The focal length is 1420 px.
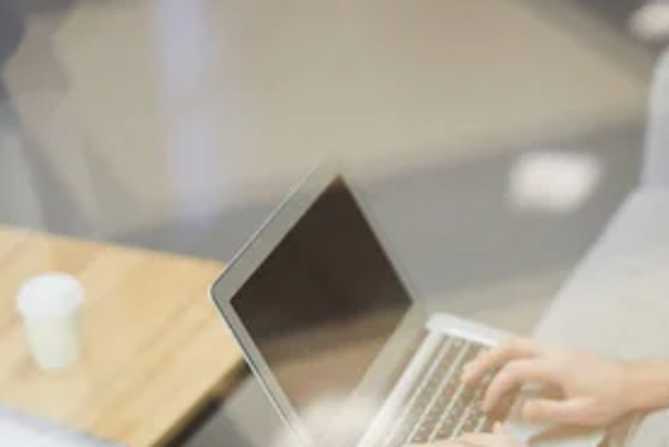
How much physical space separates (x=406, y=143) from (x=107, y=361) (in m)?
1.44

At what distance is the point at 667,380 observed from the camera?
157 cm

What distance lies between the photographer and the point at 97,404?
169cm

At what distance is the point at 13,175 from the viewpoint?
269 centimetres

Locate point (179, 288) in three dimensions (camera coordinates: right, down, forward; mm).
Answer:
(-203, 87, 1893)

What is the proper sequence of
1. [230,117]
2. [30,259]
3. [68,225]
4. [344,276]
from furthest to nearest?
[230,117] > [68,225] > [30,259] > [344,276]

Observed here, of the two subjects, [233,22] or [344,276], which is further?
[233,22]

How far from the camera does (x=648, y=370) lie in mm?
1579

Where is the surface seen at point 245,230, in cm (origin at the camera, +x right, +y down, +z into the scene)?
(-17, 1, 273)

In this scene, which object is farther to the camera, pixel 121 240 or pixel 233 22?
pixel 233 22

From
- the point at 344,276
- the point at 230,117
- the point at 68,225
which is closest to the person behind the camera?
the point at 344,276

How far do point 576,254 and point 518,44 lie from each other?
95 centimetres

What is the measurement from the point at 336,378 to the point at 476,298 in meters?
1.03

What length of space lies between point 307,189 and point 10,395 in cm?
44

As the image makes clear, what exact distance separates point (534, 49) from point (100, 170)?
3.70 ft

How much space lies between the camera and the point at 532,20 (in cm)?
361

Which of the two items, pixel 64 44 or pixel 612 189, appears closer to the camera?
pixel 612 189

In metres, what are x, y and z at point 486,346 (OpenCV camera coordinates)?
(0.18, 0.15, 1.68)

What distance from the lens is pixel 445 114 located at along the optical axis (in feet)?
10.5

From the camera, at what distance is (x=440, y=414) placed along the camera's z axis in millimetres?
1562

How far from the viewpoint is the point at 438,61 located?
3433mm

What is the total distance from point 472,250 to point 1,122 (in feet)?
3.33

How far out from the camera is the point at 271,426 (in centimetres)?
204
